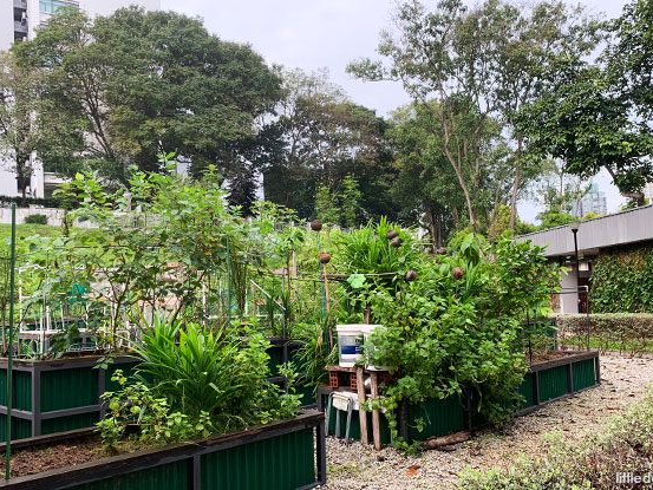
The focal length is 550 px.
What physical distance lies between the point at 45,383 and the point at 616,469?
14.3ft

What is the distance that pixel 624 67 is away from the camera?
18881 millimetres

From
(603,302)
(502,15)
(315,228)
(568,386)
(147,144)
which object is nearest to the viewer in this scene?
(315,228)

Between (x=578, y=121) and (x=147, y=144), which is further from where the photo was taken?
(x=147, y=144)

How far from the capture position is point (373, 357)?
472 centimetres

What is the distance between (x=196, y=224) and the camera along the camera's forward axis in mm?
5122

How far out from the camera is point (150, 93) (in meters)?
30.5

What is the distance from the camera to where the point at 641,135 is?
18.3m

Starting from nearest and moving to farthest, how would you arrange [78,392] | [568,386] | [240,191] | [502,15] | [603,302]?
[78,392], [568,386], [603,302], [502,15], [240,191]

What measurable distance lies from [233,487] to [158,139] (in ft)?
101

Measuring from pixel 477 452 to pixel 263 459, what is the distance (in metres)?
2.24

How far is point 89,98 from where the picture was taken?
32.1 meters

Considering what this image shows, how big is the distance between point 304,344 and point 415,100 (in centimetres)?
2009

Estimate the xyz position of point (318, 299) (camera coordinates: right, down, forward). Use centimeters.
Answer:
(-10, 67, 682)

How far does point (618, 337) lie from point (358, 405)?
1043 cm

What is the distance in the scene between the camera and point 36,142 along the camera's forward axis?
30.7 m

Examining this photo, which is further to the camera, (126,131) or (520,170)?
(126,131)

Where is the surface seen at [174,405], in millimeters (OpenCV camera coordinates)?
(-975, 1028, 3532)

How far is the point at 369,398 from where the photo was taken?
4811mm

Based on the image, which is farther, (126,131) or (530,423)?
(126,131)

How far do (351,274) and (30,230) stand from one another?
789 inches

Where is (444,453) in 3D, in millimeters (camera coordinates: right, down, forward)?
(1028, 1817, 4757)

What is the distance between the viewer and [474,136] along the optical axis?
23.9 m
